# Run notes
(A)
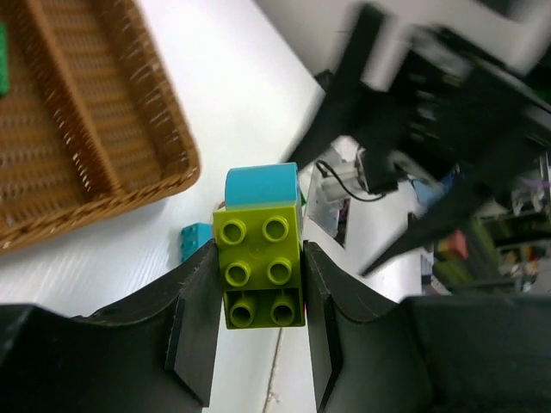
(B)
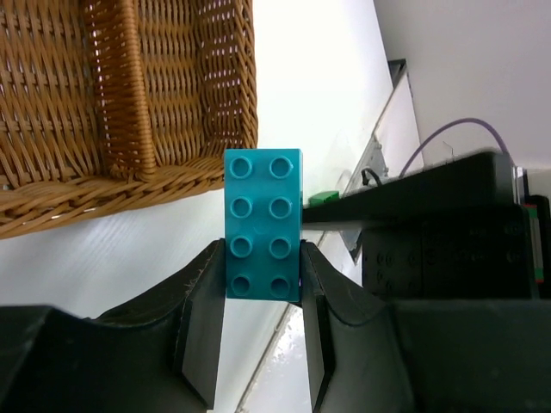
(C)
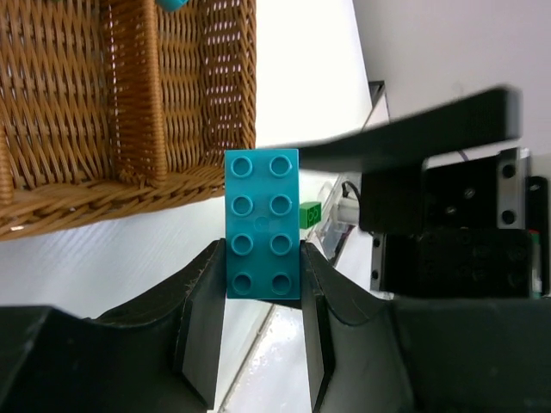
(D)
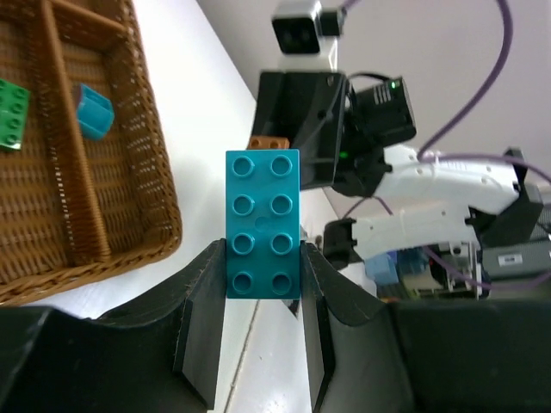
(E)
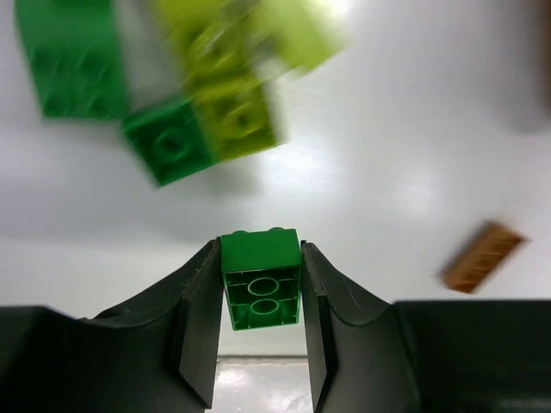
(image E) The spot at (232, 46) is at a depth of 132 millimeters.
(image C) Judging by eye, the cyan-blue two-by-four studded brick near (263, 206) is 143 millimeters from the camera.
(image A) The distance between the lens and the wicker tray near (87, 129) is 285 millimeters.
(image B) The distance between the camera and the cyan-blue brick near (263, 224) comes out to 141 millimeters.
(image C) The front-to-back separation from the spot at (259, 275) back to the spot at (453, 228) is 34 millimeters.
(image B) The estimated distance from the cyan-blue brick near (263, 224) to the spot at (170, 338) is 77 millimeters.
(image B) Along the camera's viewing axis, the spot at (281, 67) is 395 millimeters out.
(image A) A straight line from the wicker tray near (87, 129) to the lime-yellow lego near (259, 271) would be 238 millimeters long.
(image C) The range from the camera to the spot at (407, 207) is 186 millimeters.
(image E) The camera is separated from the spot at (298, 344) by 288 millimeters.
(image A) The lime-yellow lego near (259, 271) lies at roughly 130 millimeters from the camera.
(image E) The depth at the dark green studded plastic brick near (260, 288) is 140 millimeters.
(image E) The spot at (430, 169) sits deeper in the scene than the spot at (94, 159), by 48 millimeters.
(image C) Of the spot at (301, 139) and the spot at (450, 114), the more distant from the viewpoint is the spot at (301, 139).
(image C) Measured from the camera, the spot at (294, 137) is 478 millimeters away.
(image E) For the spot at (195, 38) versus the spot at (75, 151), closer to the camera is the spot at (195, 38).
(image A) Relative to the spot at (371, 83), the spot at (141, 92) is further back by 161 millimeters.
